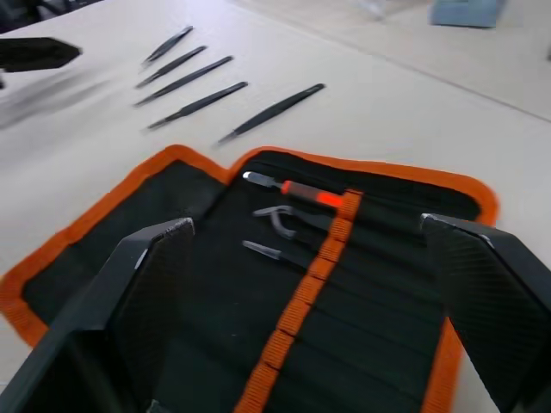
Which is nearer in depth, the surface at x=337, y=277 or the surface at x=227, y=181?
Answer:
Should be the surface at x=337, y=277.
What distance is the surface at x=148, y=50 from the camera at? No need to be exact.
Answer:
Roughly 44 centimetres.
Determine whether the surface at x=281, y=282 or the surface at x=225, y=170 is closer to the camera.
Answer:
That's the surface at x=281, y=282.
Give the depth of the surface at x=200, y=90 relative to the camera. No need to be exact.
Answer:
Roughly 34 centimetres.
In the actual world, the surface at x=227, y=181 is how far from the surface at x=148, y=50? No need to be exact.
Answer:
Around 30 centimetres.
